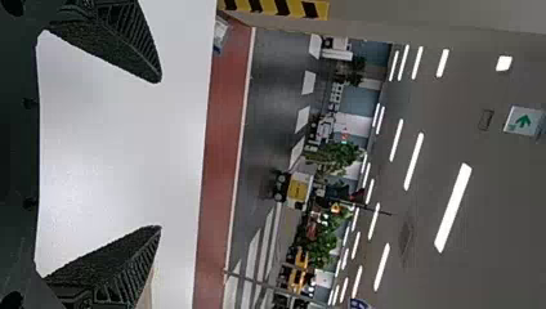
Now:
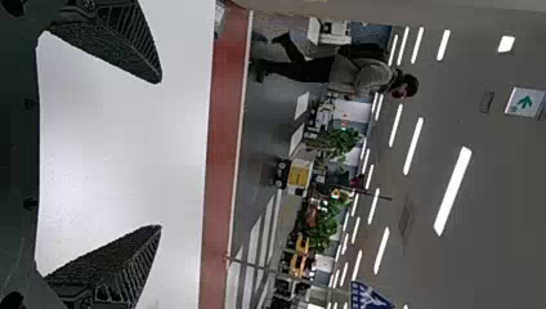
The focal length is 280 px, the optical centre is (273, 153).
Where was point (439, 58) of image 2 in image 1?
[439, 75]
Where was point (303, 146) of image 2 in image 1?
[303, 159]
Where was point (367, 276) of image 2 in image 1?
[367, 293]
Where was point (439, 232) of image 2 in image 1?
[440, 249]
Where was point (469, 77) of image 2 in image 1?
[468, 95]
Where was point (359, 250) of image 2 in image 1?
[359, 266]
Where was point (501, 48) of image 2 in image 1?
[499, 67]
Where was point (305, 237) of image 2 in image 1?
[305, 251]
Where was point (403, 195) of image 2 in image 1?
[404, 211]
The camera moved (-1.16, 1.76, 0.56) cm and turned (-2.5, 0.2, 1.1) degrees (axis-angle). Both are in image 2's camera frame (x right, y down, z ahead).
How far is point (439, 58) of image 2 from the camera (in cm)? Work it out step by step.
Same point in image 1: (439, 75)
Lens distortion: small
Corrected for the turn = (439, 75) rotated by (2.5, -0.2, -1.1) degrees = (438, 59)
Parallax in x = 438 − 439 = -1 px, too small to triangulate
Depth by eye ≈ 536.5 cm
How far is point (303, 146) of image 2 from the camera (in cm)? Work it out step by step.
Same point in image 1: (303, 159)
Lens distortion: small
Corrected for the turn = (303, 159) rotated by (2.5, -0.2, -1.1) degrees = (302, 146)
Parallax in x = 302 − 303 = -1 px, too small to triangulate
Depth by eye ≈ 854.6 cm
